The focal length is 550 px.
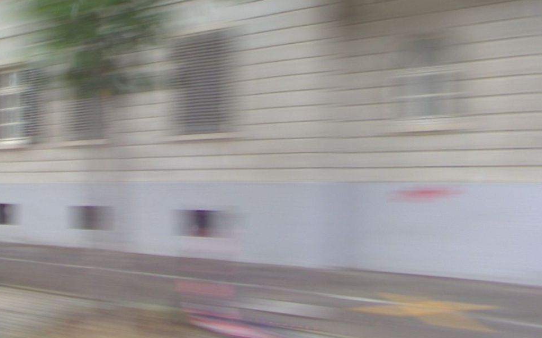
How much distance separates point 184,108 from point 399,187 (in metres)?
3.82

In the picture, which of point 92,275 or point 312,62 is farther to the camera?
point 312,62

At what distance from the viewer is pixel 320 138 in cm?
877

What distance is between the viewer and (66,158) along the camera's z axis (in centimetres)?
1080

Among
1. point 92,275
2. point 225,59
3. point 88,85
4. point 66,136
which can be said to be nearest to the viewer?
point 88,85

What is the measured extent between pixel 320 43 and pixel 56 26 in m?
5.00

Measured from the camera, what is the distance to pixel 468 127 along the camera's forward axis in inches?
325

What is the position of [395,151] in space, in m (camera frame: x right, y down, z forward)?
(1.80, -0.25, 8.62)

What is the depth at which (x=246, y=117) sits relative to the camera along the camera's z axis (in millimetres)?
9270

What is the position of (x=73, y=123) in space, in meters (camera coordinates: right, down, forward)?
(-4.04, -0.90, 10.85)

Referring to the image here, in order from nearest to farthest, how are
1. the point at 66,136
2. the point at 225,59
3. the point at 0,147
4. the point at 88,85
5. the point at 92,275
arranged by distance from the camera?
the point at 88,85 < the point at 92,275 < the point at 225,59 < the point at 66,136 < the point at 0,147

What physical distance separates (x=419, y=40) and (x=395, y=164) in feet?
5.98

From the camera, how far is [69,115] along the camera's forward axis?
10.7 metres

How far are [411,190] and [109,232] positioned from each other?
15.8ft

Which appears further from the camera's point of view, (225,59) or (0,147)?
(0,147)

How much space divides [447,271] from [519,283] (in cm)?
85

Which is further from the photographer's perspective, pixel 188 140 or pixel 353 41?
pixel 188 140

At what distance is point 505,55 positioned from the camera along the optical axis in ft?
26.5

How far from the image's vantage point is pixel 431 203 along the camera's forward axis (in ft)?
27.5

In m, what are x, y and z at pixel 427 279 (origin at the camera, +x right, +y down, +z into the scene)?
(2.12, 1.48, 8.14)

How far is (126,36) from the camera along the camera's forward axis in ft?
17.7

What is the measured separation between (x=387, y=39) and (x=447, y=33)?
0.82 meters

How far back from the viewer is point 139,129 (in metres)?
10.1
